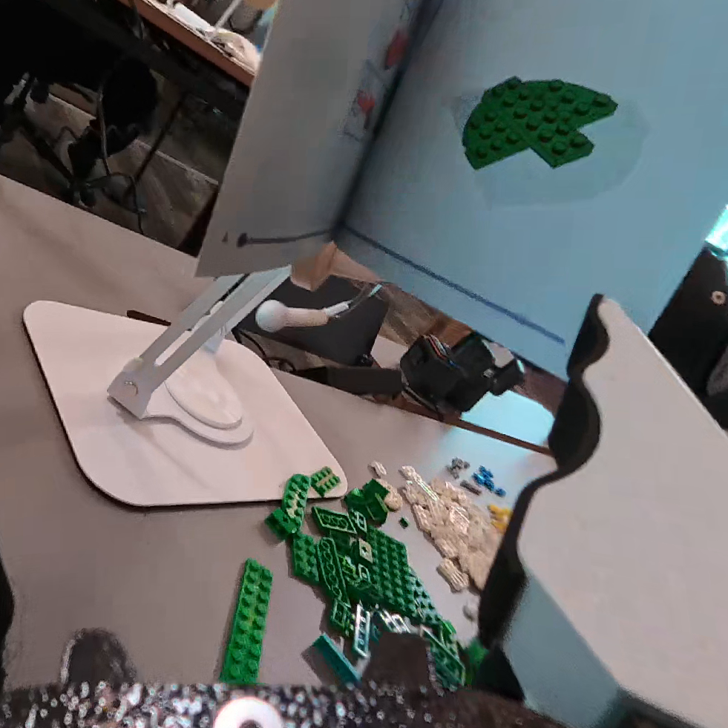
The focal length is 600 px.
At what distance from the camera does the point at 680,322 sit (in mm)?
282

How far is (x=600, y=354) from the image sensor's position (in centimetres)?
11.4

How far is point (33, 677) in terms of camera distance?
0.644 ft

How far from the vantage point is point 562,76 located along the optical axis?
16.5 cm

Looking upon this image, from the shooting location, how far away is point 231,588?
298 millimetres

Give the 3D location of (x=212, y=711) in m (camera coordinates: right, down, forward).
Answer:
(-0.014, 0.030, 0.052)

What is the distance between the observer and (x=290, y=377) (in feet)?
1.781

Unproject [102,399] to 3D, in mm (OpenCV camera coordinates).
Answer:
(-156, 20, 327)

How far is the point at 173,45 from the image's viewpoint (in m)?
1.501

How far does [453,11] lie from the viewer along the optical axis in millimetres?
185

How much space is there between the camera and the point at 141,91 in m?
1.703
